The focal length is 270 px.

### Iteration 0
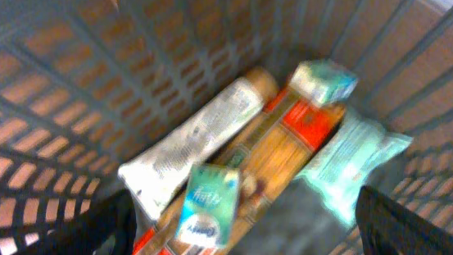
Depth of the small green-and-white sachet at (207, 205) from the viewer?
about 26.3 cm

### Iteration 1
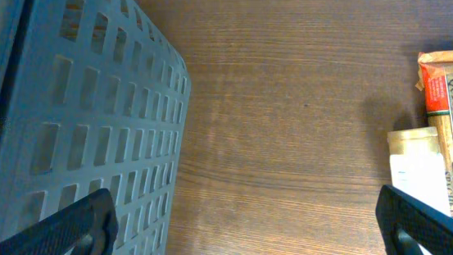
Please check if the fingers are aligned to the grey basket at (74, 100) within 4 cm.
no

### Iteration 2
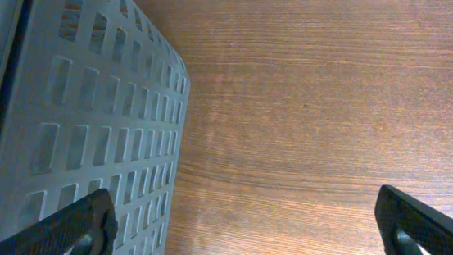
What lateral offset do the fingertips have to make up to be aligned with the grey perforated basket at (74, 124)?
left 10.2 cm
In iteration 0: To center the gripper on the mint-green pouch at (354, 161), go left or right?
right
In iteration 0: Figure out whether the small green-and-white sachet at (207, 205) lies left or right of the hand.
left
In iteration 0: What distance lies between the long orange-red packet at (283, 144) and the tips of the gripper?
about 22.2 cm
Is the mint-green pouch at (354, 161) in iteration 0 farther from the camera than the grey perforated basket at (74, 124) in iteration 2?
yes
